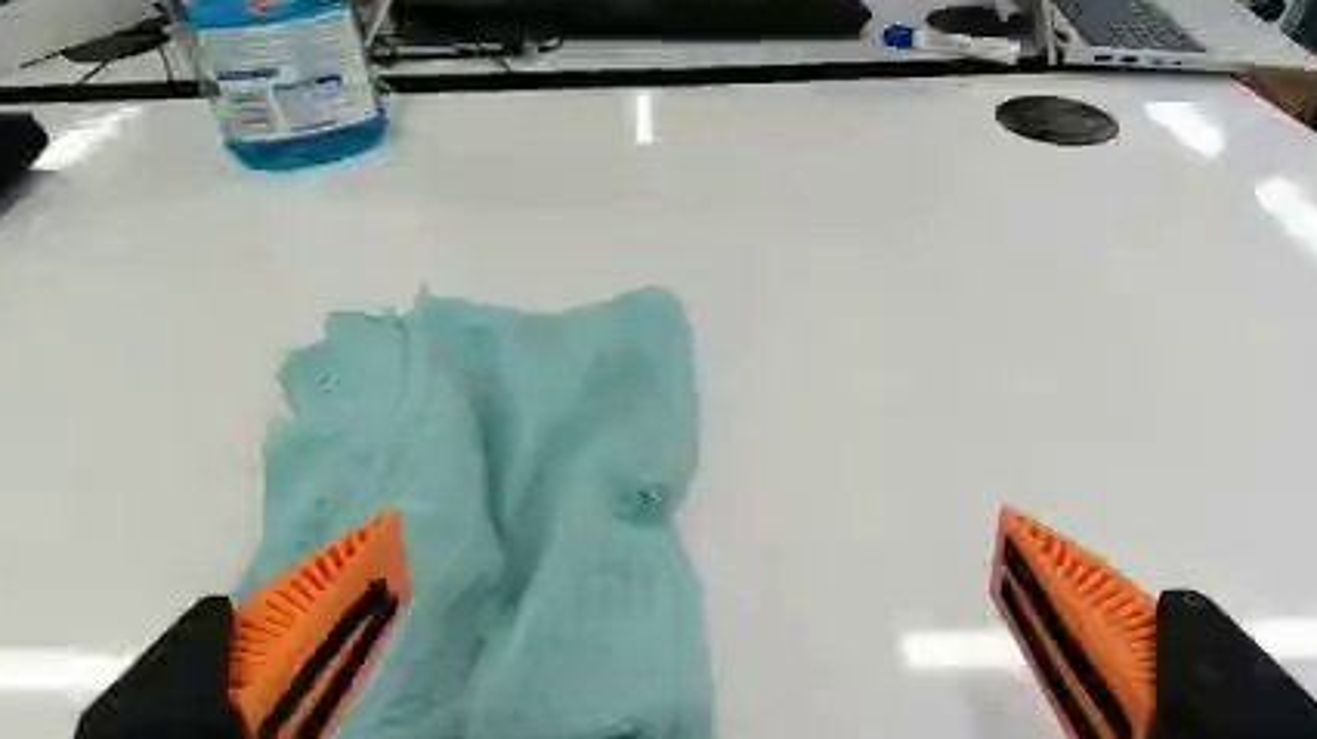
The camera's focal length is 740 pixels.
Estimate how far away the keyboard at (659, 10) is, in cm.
68.8
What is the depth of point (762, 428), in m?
0.333
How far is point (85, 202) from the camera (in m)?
0.491
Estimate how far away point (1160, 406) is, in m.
0.343
